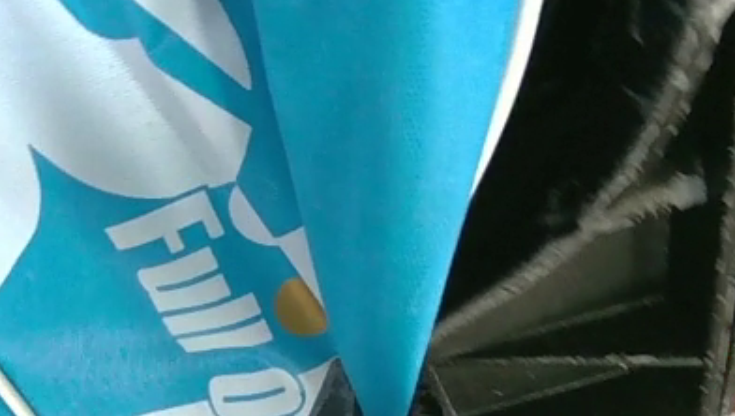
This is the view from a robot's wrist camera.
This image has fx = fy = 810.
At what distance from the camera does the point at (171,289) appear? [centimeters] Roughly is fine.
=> It's about 16 centimeters away.
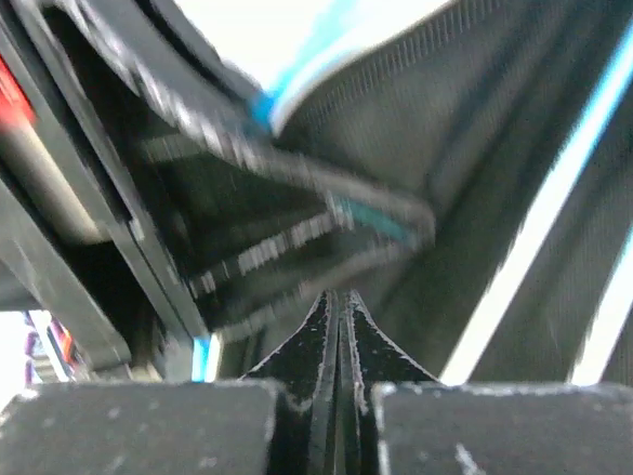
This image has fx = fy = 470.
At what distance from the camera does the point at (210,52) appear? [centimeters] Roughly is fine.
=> It's about 13 centimeters away.
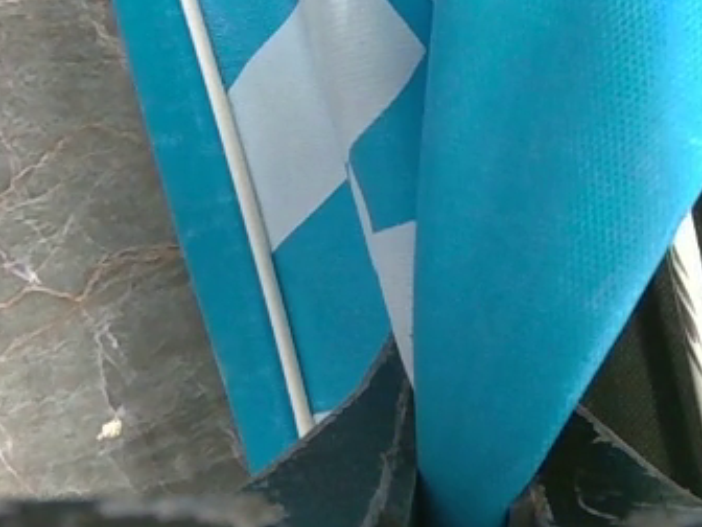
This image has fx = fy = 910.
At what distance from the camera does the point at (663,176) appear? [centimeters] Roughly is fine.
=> It's about 8 centimeters away.
